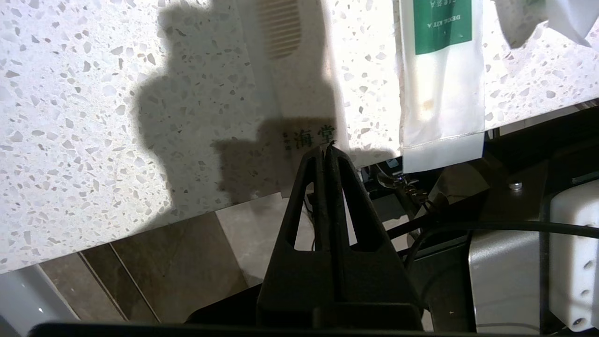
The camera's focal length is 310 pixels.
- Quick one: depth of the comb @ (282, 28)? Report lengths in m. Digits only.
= 0.128
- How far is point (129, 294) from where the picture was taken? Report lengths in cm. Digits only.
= 54.5
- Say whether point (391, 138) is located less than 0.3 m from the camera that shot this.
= yes
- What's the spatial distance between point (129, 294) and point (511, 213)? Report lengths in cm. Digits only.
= 59.1
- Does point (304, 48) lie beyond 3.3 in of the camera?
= yes
